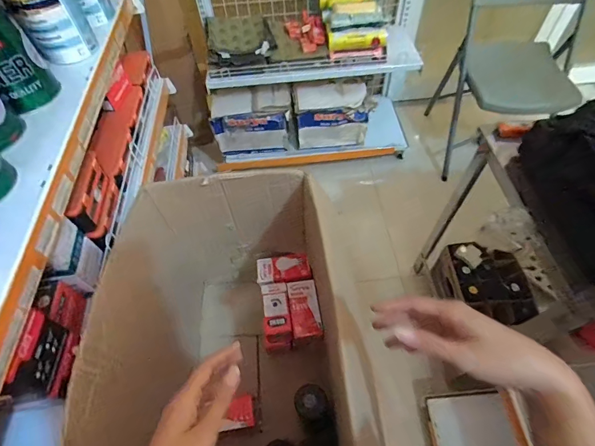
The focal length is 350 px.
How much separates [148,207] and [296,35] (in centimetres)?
126.6

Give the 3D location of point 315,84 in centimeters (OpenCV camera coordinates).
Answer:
(9.0, -69.4, 173.6)

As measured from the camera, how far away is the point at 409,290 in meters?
1.50

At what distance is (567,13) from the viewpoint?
187.5 cm

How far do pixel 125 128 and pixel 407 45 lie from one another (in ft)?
4.48

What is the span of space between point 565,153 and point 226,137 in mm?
1313

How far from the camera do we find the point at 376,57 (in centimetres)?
151.4

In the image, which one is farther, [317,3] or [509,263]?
[317,3]

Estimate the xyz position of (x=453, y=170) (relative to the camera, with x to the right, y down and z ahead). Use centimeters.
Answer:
(81.5, -27.4, 181.6)

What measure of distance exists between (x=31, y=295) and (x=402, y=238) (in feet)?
4.78

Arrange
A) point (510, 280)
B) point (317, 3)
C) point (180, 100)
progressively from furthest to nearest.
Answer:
point (180, 100) → point (317, 3) → point (510, 280)

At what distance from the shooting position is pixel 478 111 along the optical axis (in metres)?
1.67

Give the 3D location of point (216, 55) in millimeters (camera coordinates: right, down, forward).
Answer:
(-341, -702, 1451)

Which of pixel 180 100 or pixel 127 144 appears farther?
pixel 180 100

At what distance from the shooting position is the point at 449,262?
3.904 ft

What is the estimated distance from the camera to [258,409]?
0.82 m

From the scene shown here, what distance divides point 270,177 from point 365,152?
4.163 feet

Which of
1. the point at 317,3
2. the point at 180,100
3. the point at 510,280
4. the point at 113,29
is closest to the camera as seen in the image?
the point at 113,29

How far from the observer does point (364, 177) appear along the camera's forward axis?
189.9 cm

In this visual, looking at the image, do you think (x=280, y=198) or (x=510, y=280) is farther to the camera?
(x=510, y=280)

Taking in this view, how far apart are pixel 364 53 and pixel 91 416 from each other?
1.54 metres

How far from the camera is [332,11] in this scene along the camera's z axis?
1.49m

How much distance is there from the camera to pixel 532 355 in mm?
269
